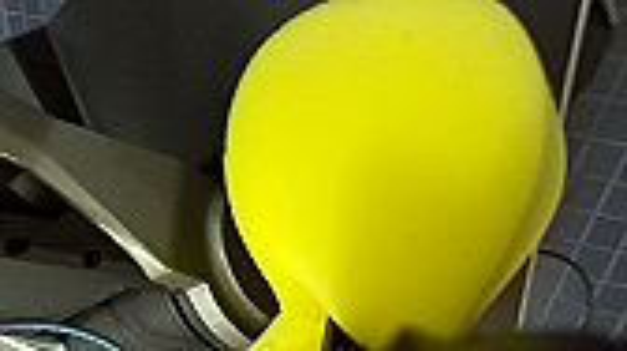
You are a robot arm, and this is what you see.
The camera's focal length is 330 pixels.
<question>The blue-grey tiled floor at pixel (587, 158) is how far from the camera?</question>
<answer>448 millimeters.</answer>
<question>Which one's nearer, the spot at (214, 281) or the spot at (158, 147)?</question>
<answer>The spot at (214, 281).</answer>
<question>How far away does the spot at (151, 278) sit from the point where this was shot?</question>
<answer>172 millimeters.</answer>
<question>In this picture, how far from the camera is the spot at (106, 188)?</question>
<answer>168 millimeters.</answer>
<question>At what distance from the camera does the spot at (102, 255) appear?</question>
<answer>161 millimeters.</answer>
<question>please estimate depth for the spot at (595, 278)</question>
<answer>499 millimeters.</answer>
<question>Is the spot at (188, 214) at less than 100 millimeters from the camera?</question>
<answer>No.</answer>
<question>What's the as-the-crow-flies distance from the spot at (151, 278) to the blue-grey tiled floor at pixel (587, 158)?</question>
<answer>555 millimeters.</answer>
